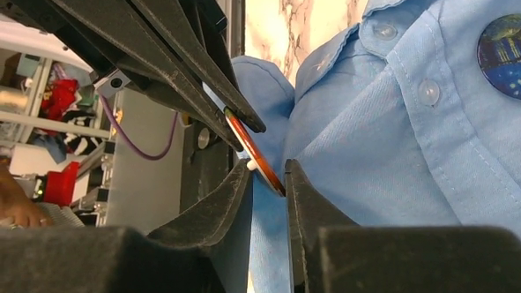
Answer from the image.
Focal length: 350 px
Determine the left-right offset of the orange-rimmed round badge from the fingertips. Left: 0.4 cm.
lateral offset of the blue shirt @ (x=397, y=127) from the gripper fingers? Right: 7.2 cm.
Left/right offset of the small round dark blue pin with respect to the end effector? Right: 13.8 cm.
